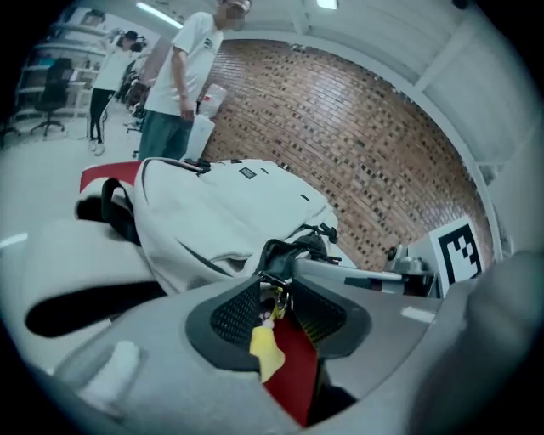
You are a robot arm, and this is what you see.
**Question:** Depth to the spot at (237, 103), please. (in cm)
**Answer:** Looks like 136.7 centimetres.

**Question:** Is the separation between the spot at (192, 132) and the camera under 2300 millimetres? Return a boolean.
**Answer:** true

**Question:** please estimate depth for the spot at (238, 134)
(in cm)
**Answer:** 146.2 centimetres, roughly.

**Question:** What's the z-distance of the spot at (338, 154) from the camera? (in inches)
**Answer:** I'd say 45.1 inches.

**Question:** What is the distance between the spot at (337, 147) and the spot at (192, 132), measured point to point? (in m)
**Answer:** The distance is about 1.705 metres.

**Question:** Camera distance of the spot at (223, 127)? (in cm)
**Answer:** Somewhere near 151.3 centimetres.

